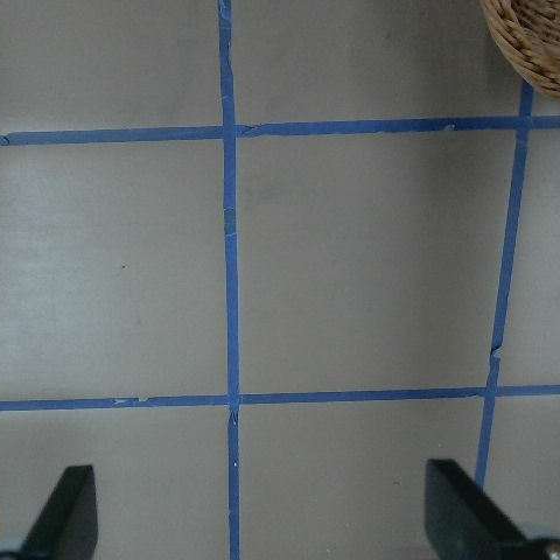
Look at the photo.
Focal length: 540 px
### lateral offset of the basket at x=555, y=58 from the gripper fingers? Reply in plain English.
The horizontal offset in the image from the tool tip to the basket at x=555, y=58 is 230 mm right.

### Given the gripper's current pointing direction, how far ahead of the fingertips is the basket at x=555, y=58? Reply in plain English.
Along the tool axis, the basket at x=555, y=58 sits beyond the tool tip by 250 mm.

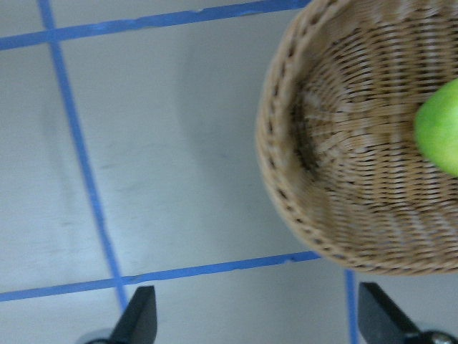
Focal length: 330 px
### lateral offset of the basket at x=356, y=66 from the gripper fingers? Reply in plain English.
The horizontal offset in the image from the tool tip to the basket at x=356, y=66 is 96 mm right.

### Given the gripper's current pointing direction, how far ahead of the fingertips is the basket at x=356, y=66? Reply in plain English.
Along the tool axis, the basket at x=356, y=66 sits beyond the tool tip by 141 mm.

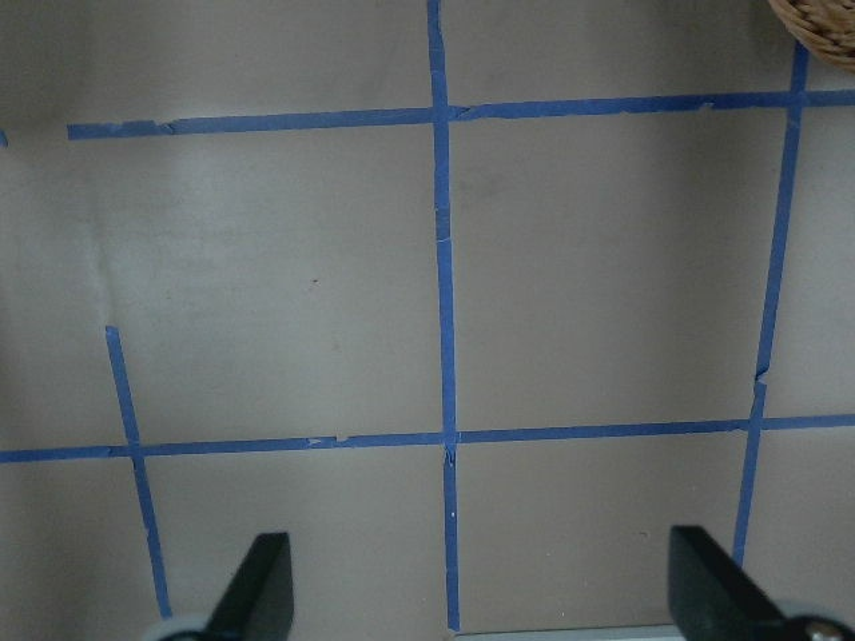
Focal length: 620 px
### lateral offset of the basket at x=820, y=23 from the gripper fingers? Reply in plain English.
The horizontal offset in the image from the tool tip to the basket at x=820, y=23 is 196 mm right.

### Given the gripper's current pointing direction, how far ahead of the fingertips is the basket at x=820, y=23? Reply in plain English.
Along the tool axis, the basket at x=820, y=23 sits beyond the tool tip by 193 mm.

